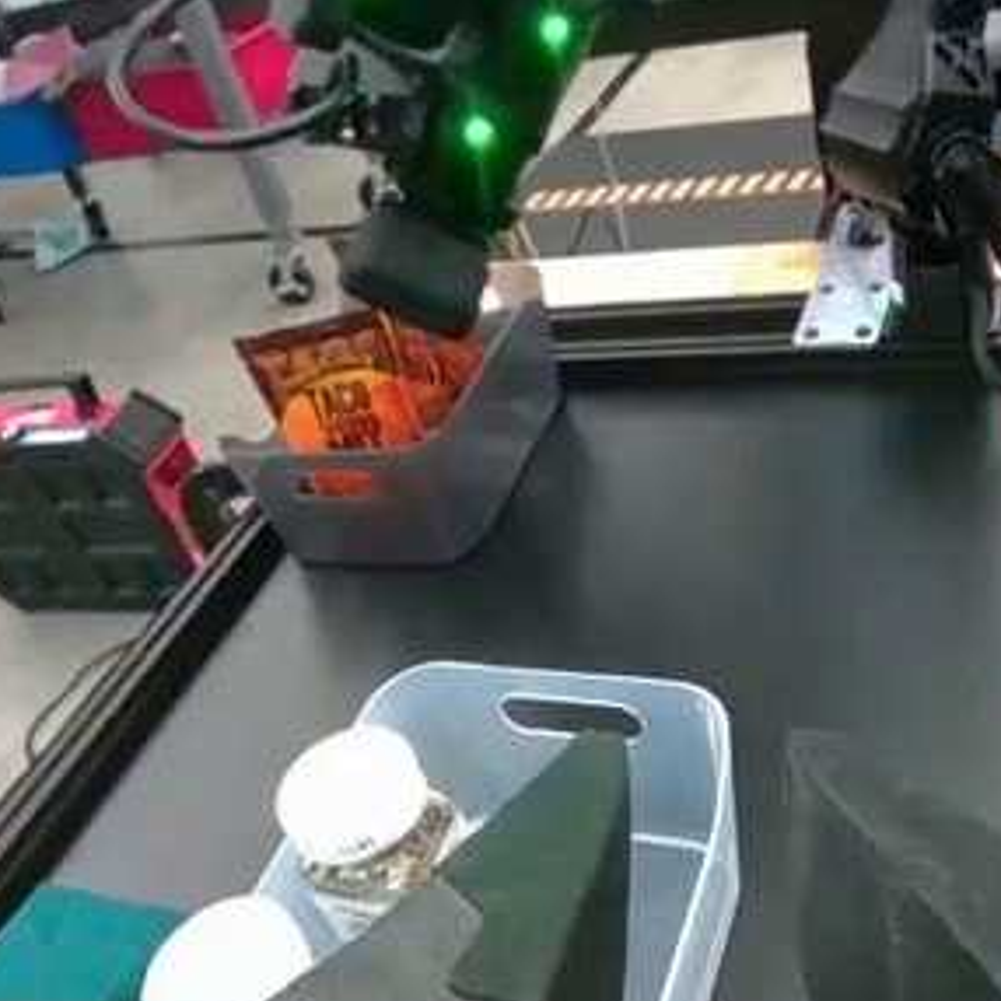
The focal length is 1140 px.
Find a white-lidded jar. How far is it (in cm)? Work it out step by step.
Pixel: (372, 827)
Opposite edges: (301, 865), (426, 775)
Span in the image = √((426 - 301)² + (865 - 775)²) = 154 px
Actual span ≈ 4.6 cm
Distance = focal length · actual span / span in the image = 1140 · 4.6 / 154 = 34.1 cm
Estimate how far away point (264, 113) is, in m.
3.050
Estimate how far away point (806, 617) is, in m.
0.529
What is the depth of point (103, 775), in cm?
54.7
